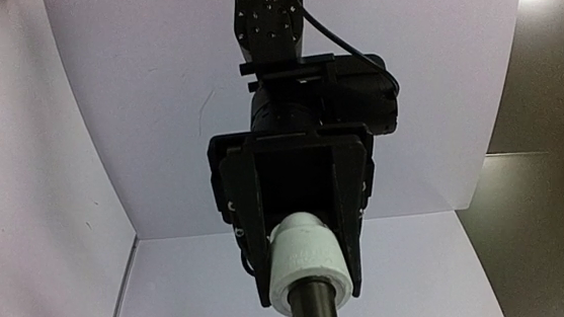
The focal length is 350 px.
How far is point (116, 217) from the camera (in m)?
0.79
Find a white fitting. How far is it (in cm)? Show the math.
Location: (305, 248)
Opposite edges: (271, 267), (343, 256)
Span in pixels = sqrt((343 - 271)**2 + (267 - 256)**2) = 73 px
Real span ~ 3.2 cm
Depth = focal length * real span / span in pixels = 350 * 3.2 / 73 = 15.3 cm
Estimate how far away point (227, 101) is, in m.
0.69
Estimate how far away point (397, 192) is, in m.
0.90
